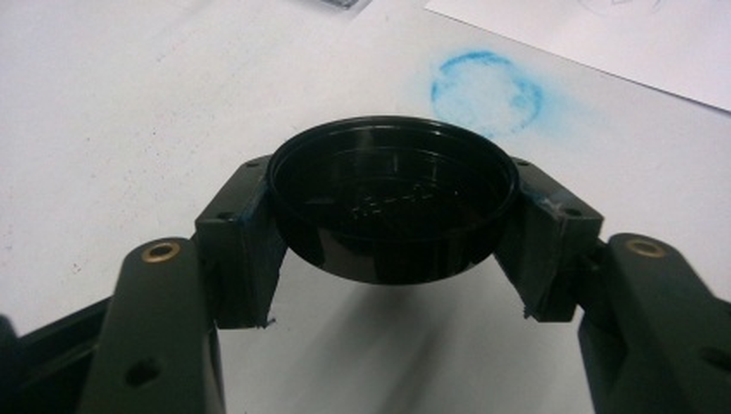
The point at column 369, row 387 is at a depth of 4.4 inches.
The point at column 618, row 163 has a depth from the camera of 5.4 inches.
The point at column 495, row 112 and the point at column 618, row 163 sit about 1.9 inches from each other.
